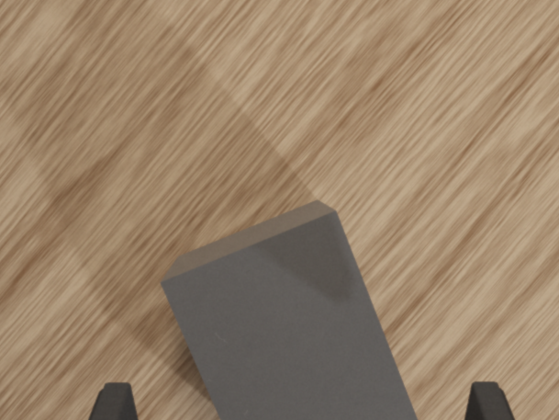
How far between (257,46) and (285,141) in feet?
0.106

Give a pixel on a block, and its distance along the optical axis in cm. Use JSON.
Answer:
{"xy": [293, 345], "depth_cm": 15.8}

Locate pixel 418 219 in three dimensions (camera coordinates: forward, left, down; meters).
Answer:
(0.199, -0.049, 0.003)

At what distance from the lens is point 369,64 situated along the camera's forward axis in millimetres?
193

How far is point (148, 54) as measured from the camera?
0.620ft

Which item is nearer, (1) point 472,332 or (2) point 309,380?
(2) point 309,380

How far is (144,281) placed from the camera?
19.6 centimetres

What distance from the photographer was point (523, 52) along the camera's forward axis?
0.643ft

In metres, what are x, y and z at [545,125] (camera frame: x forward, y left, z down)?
(0.199, -0.094, -0.030)

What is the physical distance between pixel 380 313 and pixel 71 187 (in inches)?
4.48

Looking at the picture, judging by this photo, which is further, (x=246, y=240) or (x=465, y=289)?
(x=465, y=289)

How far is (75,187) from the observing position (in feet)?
0.628

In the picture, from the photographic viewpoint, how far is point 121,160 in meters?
0.192

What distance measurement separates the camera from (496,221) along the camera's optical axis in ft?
0.659

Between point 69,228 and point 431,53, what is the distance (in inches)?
5.33

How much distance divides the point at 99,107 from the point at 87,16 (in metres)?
0.029

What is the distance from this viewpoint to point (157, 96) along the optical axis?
190 millimetres

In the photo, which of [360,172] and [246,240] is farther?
[360,172]
